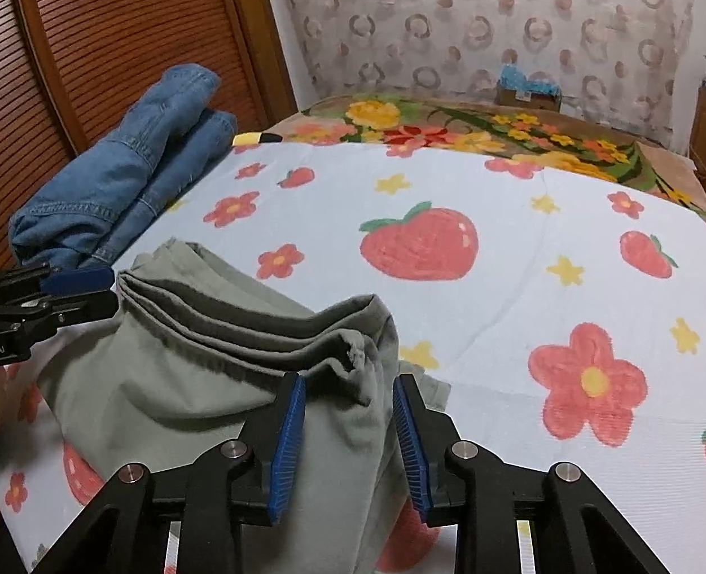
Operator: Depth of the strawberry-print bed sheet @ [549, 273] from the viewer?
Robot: About 195 millimetres.
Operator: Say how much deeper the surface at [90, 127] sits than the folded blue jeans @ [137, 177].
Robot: About 360 millimetres.
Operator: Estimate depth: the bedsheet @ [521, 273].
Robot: About 199 millimetres.
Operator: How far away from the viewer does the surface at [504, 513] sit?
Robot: About 56 millimetres.
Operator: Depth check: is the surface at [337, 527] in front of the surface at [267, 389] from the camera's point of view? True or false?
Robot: True.
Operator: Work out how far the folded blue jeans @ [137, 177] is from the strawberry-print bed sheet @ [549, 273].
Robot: About 359 millimetres.
